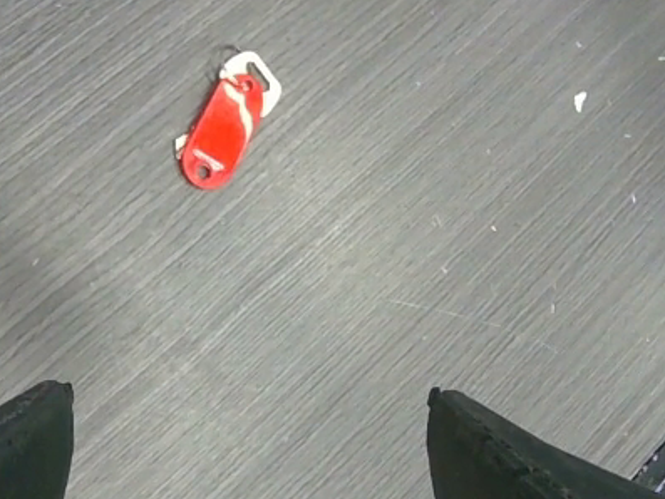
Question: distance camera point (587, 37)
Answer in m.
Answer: about 0.385 meters

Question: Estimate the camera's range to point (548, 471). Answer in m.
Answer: about 0.095 meters

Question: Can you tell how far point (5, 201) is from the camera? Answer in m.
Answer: about 0.254 meters

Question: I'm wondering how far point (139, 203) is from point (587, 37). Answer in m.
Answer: about 0.244 meters

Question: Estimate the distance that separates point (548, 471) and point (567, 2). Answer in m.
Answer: about 0.332 meters

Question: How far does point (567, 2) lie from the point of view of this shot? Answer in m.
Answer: about 0.378 meters

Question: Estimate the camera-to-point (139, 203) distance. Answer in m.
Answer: about 0.277 meters

